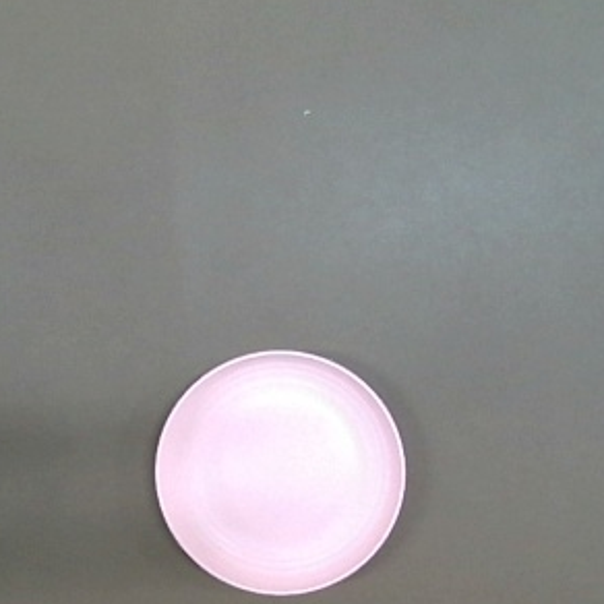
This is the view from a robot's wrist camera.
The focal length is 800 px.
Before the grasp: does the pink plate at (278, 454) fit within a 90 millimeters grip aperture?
No
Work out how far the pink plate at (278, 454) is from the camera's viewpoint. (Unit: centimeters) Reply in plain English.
In camera coordinates, the pink plate at (278, 454) has a depth of 64.8 centimeters.
